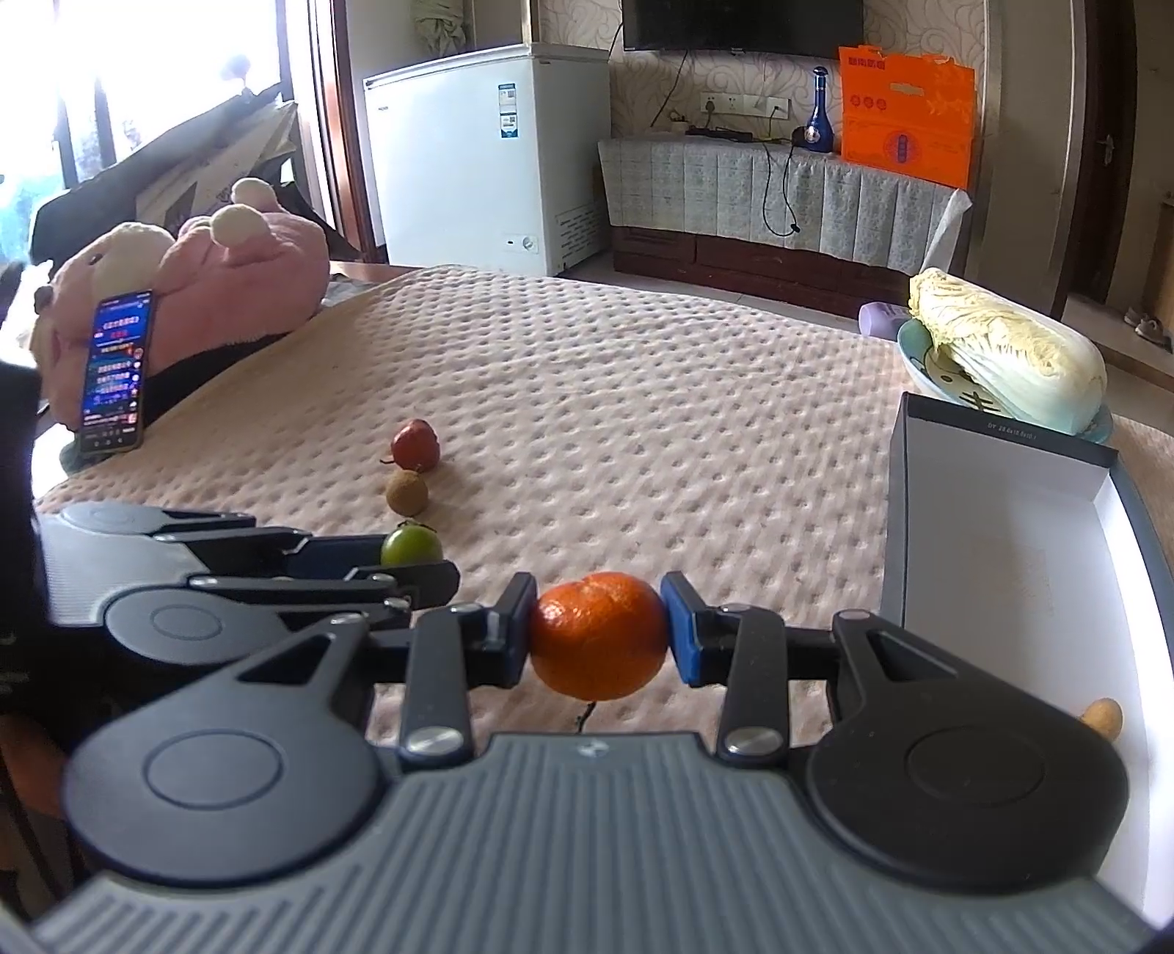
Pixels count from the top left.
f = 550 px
In this image, is the red fruit at 413,448 narrower than 3 inches? True or false?
True.
Is the green fruit at 413,541 or the orange fruit at 601,627 the nearer one?
The orange fruit.
Compute the depth of the red fruit at 413,448 in camera coordinates. (in inches) No need to be exact. Write numbers in words.
Twelve inches.
